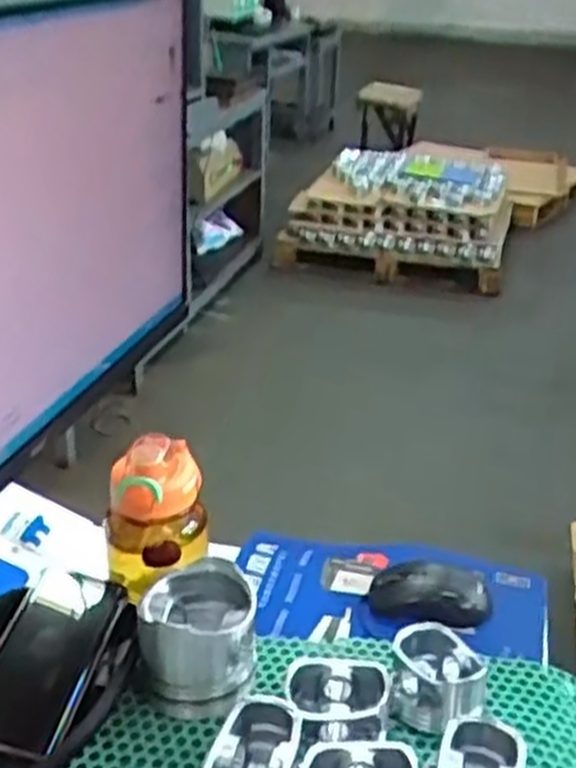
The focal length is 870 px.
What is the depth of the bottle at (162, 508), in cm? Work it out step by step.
Endpoints: (139, 436), (139, 602)
Actual span: about 14.3 cm
Apparent span = 602 - 436 = 166 px
Depth = focal length * actual span / apparent span = 870 * 14.3 / 166 = 74.9 cm
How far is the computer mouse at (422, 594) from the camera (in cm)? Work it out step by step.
Endpoints: (369, 586), (492, 603)
Actual span: about 11.5 cm
Apparent span = sqrt((492 - 369)^2 + (603 - 586)^2) = 124 px
Depth = focal length * actual span / apparent span = 870 * 11.5 / 124 = 80.7 cm
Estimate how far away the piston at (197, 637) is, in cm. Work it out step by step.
Endpoints: (197, 561), (196, 717)
Actual span: about 12.3 cm
Apparent span = sqrt((197 - 196)^2 + (717 - 561)^2) = 156 px
Depth = focal length * actual span / apparent span = 870 * 12.3 / 156 = 68.6 cm
